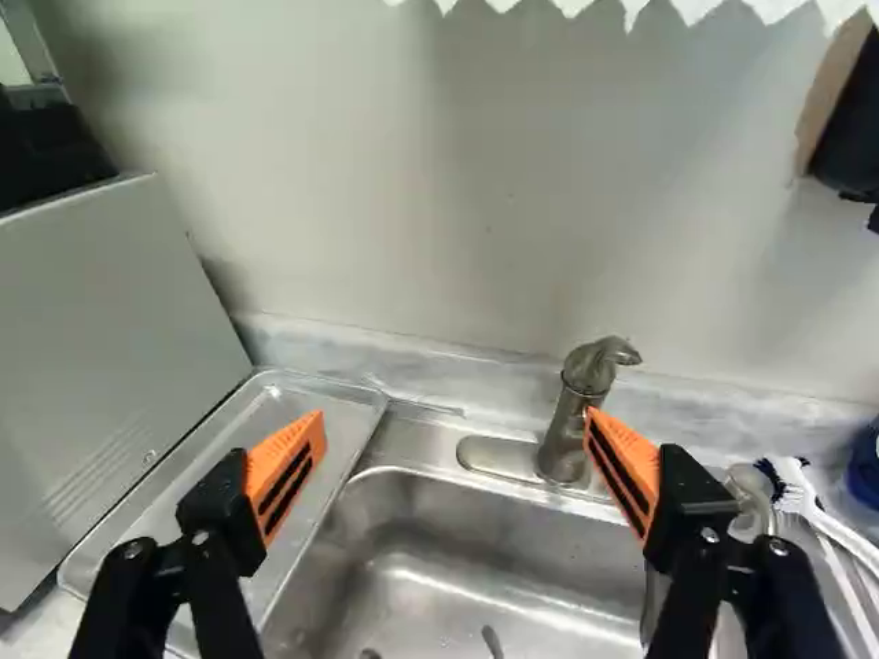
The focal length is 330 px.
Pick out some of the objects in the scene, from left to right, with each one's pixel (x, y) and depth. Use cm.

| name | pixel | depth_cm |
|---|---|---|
| metal tray | [271, 400] | 51.2 |
| stainless steel sink | [419, 553] | 49.6 |
| metal faucet | [588, 374] | 30.4 |
| white dish brush | [795, 494] | 34.9 |

